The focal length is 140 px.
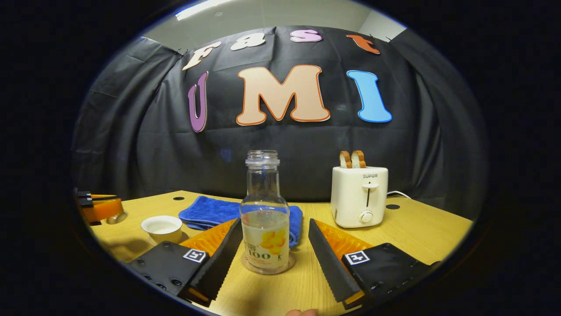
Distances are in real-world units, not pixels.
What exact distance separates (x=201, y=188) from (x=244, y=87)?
1.867ft

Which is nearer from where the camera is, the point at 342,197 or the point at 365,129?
the point at 342,197

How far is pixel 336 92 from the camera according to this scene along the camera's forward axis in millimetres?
446

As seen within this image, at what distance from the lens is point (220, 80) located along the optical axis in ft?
1.694

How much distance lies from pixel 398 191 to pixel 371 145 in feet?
0.908

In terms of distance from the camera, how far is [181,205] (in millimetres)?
414

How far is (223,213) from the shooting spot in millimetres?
328

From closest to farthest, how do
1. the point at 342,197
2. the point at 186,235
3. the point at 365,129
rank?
the point at 186,235 < the point at 342,197 < the point at 365,129

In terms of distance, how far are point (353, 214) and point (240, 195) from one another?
1.514ft

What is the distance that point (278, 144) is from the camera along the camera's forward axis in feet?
1.649

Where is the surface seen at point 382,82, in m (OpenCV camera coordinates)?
(0.458, -0.405, 0.399)

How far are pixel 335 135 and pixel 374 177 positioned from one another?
0.863ft

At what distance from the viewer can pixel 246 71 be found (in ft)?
1.605

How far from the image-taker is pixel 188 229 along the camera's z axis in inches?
9.81

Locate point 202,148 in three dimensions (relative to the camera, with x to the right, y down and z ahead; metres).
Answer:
(-0.362, -0.067, 0.565)

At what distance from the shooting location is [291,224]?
260 millimetres

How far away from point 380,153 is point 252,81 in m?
0.610

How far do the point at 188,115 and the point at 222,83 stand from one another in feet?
0.846

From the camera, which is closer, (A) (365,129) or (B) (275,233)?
(B) (275,233)

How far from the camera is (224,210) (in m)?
0.350

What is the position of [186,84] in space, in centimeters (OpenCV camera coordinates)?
(-57.9, -53.2, 56.6)

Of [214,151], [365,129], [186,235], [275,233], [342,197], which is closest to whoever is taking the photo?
[275,233]

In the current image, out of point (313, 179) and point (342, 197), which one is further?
point (313, 179)
